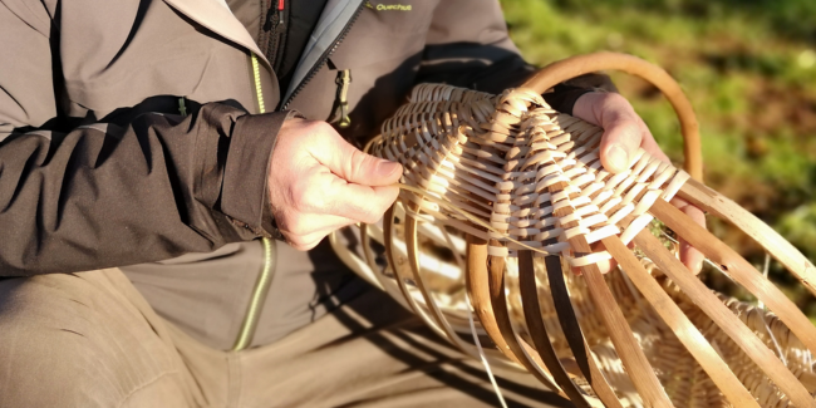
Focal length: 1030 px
**Question:** Depth order question: does the jacket cuff at (251, 172) come after the basket handle at (637, 70) going away from the camera?
**Answer:** no

**Question:** How far does the camera sit from point (251, 96)? Roughly is fine.
**Answer:** around 43 inches

**Question:** Figure out whether point (104, 309) or point (306, 314) is nearer the camera.
**Answer:** point (104, 309)

**Question:** How far away from the viewer does point (13, 167) sit? Roughly is fine.
**Answer:** around 37 inches

